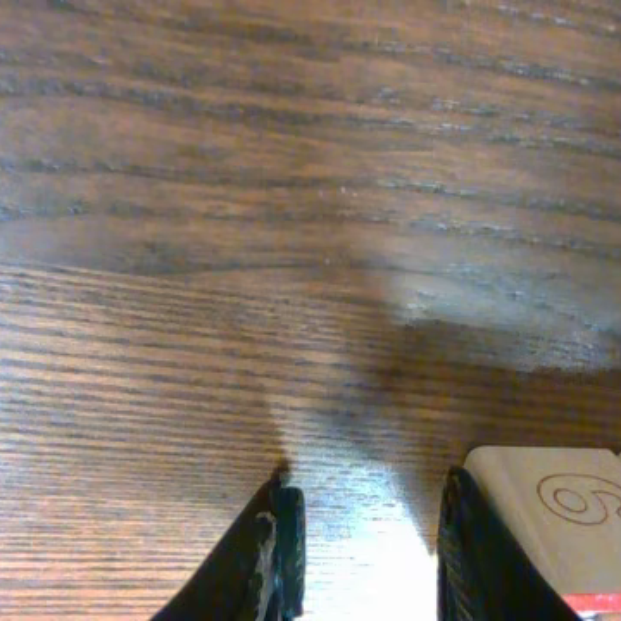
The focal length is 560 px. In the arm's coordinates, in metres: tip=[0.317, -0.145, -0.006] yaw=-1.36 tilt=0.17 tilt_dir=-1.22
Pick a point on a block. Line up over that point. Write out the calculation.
Block: pixel (609, 549)
Spot straight below the gripper: (341, 491)
Offset right in the picture ≈ 0.036 m
Offset up in the picture ≈ 0.005 m (measured parallel to the ground, though from here the point appears below the landing spot)
Picture right, in the arm's axes = (cos(yaw), sin(yaw)) = (cos(-1.36), sin(-1.36)) = (0.209, -0.978)
Picture up, in the arm's axes = (-sin(yaw), cos(yaw)) = (0.978, 0.209)
Move = offset right * picture right + offset up * picture up = 0.036 * (0.209, -0.978) + 0.005 * (0.978, 0.209) = (0.012, -0.034) m
Target = tip + move = (0.317, -0.145) + (0.012, -0.034) = (0.329, -0.179) m
Distance to move = sqrt(0.012^2 + (-0.034)^2) = 0.036 m
Lined up already (within 0.02 m)? 0.036 >= 0.02, so no
